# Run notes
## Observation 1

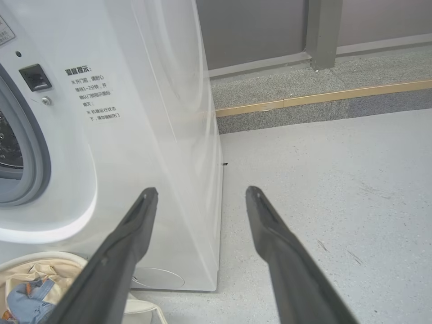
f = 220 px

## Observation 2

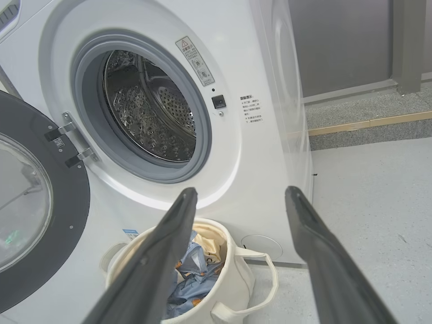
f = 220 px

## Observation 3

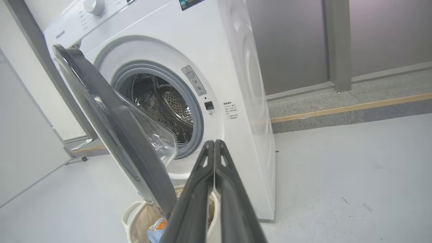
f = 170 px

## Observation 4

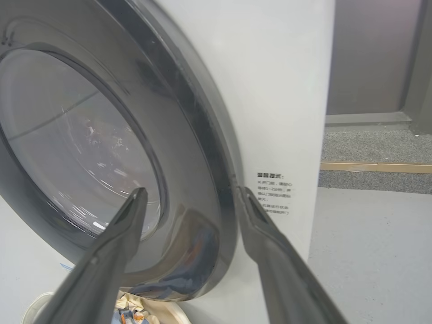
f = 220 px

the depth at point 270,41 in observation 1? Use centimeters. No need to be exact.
102 centimeters
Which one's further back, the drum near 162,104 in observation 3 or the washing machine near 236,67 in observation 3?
The drum
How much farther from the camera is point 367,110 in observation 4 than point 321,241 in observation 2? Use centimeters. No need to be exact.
97 centimeters
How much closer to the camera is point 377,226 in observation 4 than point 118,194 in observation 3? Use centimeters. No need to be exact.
35 centimeters
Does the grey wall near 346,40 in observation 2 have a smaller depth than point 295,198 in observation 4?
No
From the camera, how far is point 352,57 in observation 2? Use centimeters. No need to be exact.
104 centimeters
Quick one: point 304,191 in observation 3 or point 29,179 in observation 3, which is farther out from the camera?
Point 29,179 in observation 3
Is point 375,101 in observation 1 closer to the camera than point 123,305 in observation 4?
No
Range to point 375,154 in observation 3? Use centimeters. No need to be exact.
70 centimeters
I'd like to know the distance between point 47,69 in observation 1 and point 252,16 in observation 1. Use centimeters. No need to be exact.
99 centimeters
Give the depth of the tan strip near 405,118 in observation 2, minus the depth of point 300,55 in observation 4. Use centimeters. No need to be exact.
66 centimeters
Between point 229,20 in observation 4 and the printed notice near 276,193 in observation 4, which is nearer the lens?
Point 229,20 in observation 4
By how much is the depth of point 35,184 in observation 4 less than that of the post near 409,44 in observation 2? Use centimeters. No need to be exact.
47 centimeters
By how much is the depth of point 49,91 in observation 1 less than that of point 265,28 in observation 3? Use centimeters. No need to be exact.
92 centimeters
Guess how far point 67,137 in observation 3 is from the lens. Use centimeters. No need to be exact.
201 centimeters
